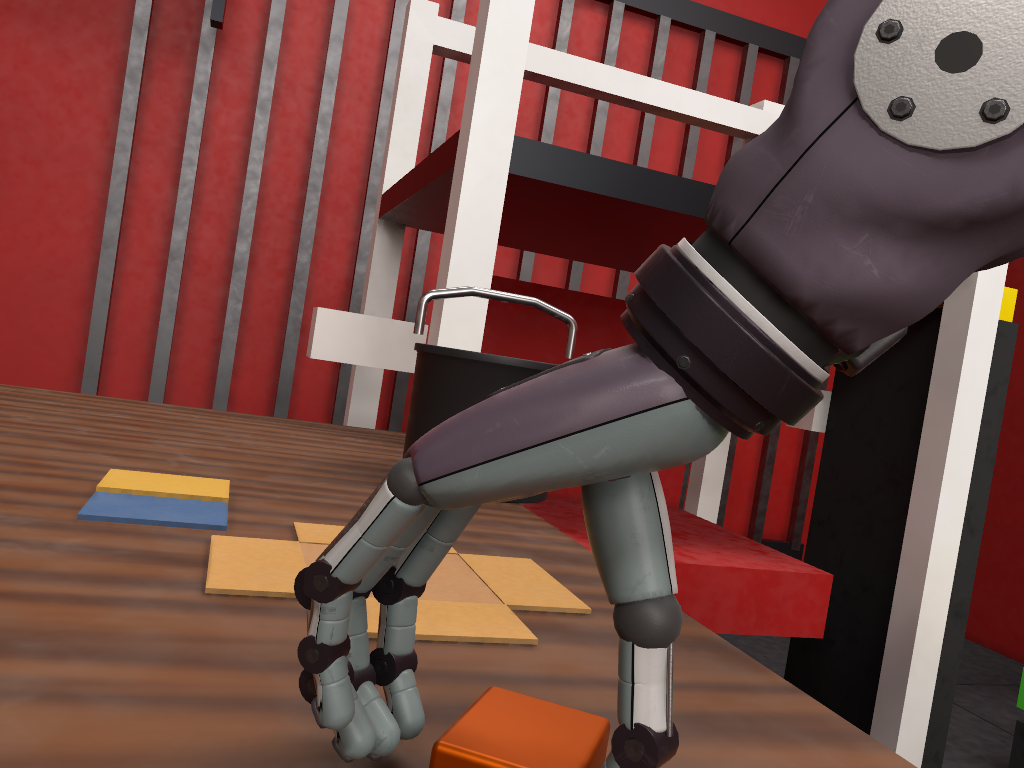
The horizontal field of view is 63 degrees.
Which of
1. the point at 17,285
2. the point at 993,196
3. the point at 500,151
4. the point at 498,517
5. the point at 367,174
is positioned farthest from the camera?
the point at 367,174

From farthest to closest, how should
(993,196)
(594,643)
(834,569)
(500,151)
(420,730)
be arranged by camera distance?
(834,569) → (500,151) → (594,643) → (420,730) → (993,196)

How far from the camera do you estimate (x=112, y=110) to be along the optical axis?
2.957 meters

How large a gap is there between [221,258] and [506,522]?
2610 mm

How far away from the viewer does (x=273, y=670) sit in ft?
1.251

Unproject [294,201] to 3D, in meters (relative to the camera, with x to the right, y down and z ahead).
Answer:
(-0.830, -0.697, 3.175)

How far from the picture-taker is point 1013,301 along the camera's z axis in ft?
5.783

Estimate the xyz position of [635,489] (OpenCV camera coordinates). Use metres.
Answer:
(0.040, 0.035, 0.273)

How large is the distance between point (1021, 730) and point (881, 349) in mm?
2758

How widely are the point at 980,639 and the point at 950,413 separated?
9.853ft

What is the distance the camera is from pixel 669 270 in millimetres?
231

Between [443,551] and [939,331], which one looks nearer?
[443,551]

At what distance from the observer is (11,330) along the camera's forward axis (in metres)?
2.911

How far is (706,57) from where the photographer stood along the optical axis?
3613mm

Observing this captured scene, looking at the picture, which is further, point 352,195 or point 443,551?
point 352,195

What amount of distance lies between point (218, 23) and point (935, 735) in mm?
2988

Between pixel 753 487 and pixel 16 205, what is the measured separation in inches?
127.43

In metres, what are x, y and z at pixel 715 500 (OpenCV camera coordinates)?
(0.592, 0.339, 2.420)

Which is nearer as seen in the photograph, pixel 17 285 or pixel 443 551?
pixel 443 551

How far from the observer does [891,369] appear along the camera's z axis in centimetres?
182.8

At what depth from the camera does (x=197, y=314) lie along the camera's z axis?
309.7cm

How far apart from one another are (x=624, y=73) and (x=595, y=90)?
0.309 ft

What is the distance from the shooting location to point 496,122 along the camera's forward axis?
1.279 meters
